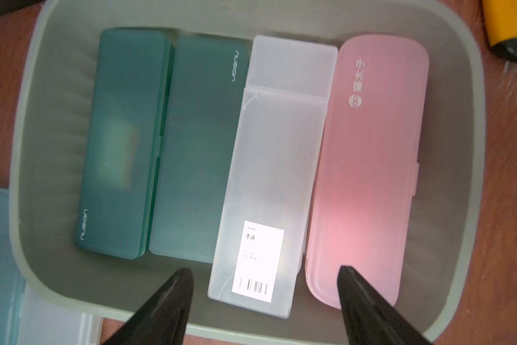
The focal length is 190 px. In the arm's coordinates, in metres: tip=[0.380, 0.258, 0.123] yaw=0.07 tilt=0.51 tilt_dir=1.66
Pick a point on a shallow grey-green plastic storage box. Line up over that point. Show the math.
Shallow grey-green plastic storage box: at (38, 125)
Where the gripper would land: (270, 239)
Error right in the picture ≈ -0.202 m
Error up in the picture ≈ 0.088 m
Picture right, in the arm's axes = (cos(yaw), sin(yaw)) = (cos(0.07), sin(0.07)) = (0.998, 0.070)
Picture up, in the arm's axes = (-sin(yaw), cos(yaw)) = (-0.070, 0.998)
Move = error right * picture right + error up * picture up = -0.202 * (0.998, 0.070) + 0.088 * (-0.070, 0.998) = (-0.208, 0.074) m
New position = tip + move = (0.380, 0.258) + (-0.208, 0.074) = (0.172, 0.332) m
Distance to move = sqrt((-0.208)^2 + 0.074^2) = 0.221 m
Lined up before moving (within 0.02 m)? 0.221 >= 0.02, so no
